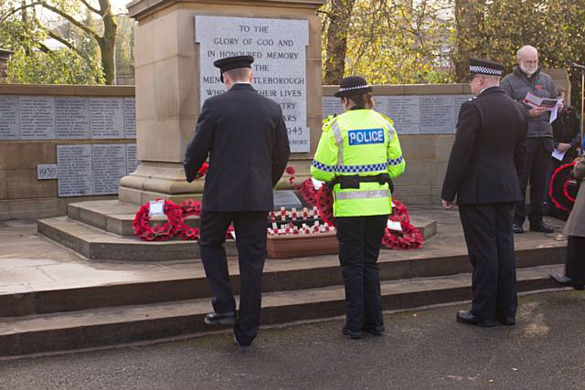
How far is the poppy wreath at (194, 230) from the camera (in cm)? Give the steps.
Opposite edges: (190, 199), (193, 240)
Actual span ≈ 38.0 cm
Span in the image = sqrt((193 - 190)^2 + (240 - 199)^2) = 41 px
Focal length ≈ 850 px
Depth = focal length * actual span / span in the image = 850 * 38.0 / 41 = 787.8 cm
